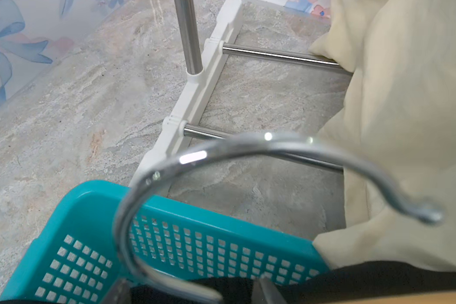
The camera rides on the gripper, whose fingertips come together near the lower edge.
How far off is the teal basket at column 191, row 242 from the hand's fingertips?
179 millimeters.
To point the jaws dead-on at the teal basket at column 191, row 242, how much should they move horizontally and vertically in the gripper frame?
Left by 8 millimeters, down by 118 millimeters.
